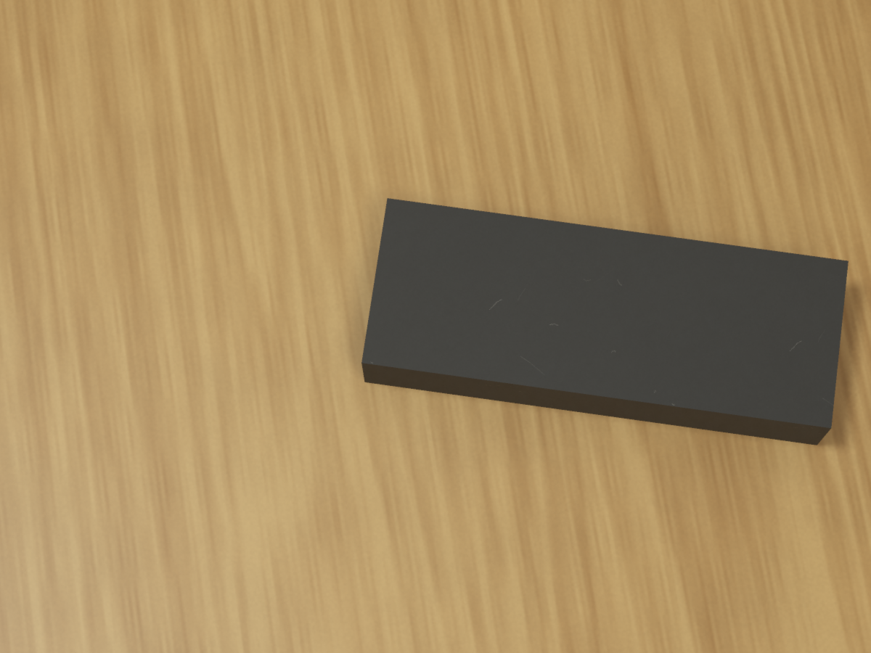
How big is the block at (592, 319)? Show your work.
True size ~ 9.3 cm
Opposite edges: (373, 290), (838, 353)
Apparent size = sqrt((838 - 373)**2 + (353 - 290)**2) = 469 px
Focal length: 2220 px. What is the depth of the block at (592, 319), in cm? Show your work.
Depth = focal length * true size / apparent size = 2220 * 9.3 / 469 = 44.0 cm
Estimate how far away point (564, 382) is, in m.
0.44
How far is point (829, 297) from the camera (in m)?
0.44
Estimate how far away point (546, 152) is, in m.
0.47
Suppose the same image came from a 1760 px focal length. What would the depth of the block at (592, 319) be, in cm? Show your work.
Depth = focal length * true size / apparent size = 1760 * 9.3 / 469 = 34.9 cm
